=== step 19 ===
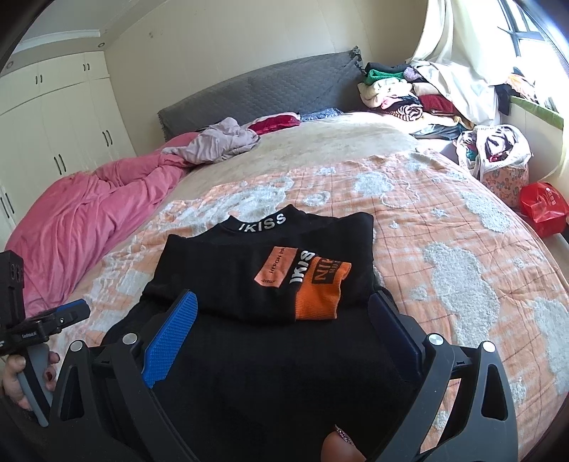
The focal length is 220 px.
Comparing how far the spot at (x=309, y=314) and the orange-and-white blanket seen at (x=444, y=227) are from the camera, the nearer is the spot at (x=309, y=314).
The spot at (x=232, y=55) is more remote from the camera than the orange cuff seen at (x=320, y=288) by 57 inches.
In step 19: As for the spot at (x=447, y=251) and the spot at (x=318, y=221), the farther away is the spot at (x=318, y=221).
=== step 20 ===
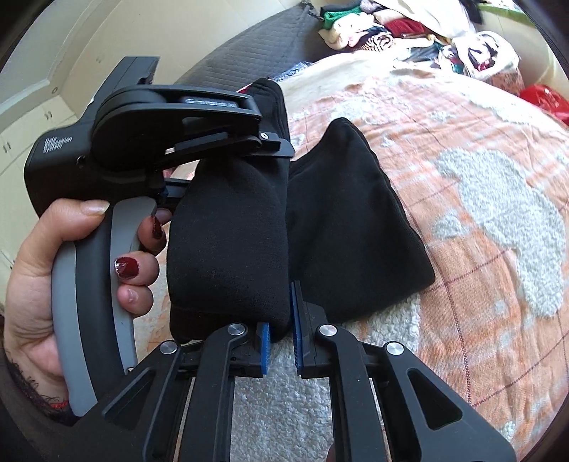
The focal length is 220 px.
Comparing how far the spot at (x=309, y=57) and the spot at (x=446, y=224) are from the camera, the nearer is the spot at (x=446, y=224).
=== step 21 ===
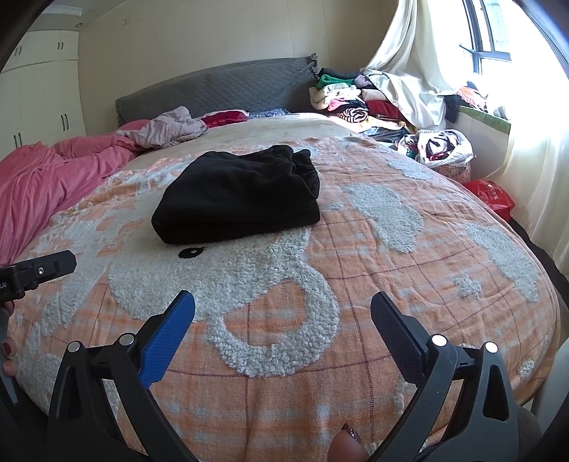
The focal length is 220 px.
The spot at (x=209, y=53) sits 64 inches from the camera.
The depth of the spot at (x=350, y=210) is 10 inches.
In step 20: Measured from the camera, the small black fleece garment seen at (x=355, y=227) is 6 inches away.
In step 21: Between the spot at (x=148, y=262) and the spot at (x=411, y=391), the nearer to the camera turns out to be the spot at (x=411, y=391).
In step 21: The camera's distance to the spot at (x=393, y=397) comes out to 4 inches.
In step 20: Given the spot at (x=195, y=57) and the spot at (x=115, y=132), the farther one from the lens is the spot at (x=195, y=57).
